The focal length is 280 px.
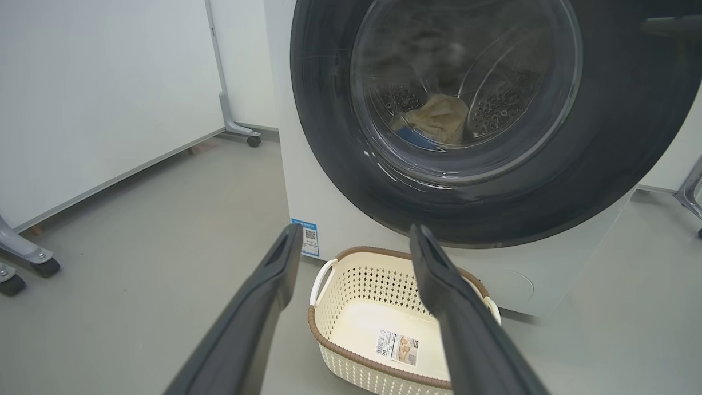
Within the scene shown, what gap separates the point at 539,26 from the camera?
33.6cm

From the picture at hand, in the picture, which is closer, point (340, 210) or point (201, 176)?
point (340, 210)

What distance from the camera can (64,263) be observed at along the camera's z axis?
728 millimetres

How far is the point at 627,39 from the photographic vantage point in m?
0.270

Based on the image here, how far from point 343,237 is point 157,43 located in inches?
40.63

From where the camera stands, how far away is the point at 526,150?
40.7 centimetres

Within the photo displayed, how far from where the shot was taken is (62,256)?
0.749m

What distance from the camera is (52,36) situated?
26.71 inches

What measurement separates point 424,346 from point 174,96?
4.147ft

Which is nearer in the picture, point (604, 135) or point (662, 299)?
point (604, 135)

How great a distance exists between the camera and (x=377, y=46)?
42.9 centimetres

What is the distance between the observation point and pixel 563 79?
34.6cm

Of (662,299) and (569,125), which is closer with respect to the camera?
(569,125)

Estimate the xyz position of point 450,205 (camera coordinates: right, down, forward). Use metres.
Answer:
(0.163, 0.013, 0.455)

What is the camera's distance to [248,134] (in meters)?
1.459

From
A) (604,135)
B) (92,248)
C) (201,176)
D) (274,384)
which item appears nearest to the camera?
(604,135)

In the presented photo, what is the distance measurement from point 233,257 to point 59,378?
385 mm

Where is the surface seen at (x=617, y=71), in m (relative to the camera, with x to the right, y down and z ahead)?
(0.295, -0.139, 0.289)

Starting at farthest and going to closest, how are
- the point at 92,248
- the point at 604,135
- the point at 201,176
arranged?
the point at 201,176 > the point at 92,248 > the point at 604,135

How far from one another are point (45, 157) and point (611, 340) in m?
1.445

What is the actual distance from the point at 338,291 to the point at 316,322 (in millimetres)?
119

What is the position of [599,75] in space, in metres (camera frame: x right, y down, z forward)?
(0.283, -0.139, 0.299)

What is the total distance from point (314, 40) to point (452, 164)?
297 millimetres
